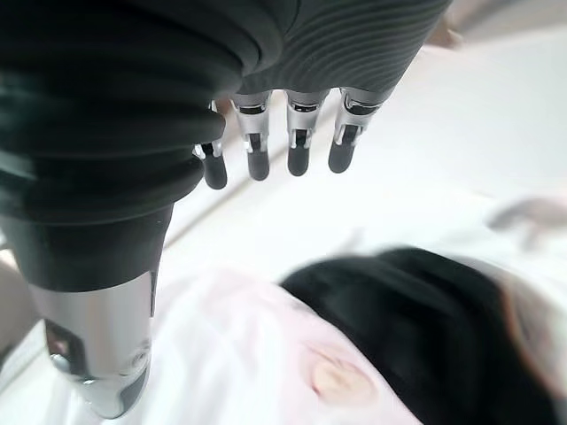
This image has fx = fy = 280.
Q1. Compare the depth of the spot at (26, 159) and the spot at (159, 385); which is closer to the camera?
A1. spot at (26, 159)

Q2. Work out how far the spot at (298, 46) is from the camera's viewpoint. Answer in mm. Leave out the unit.
A2. 83

Q3. From where this photo was taken, how far away is the spot at (396, 45), in mm? Leave out the unit.
A3. 86

Q4. the depth at the spot at (343, 160), in mm? Leave out the unit.
A4. 177

Q5. What distance separates the spot at (304, 104) from the camera, in mm? Leave out the unit.
A5. 132

Q6. What is the direct line distance between the spot at (298, 46) and the spot at (396, 45), in mm? Leave out the unit.
A6. 31

Q7. How far off is the spot at (26, 159) from the spot at (304, 104), in mm? Leave out the unit.
A7. 114

Q8. Depth to the spot at (115, 320), please. Answer in mm. Leave out the unit.
A8. 64

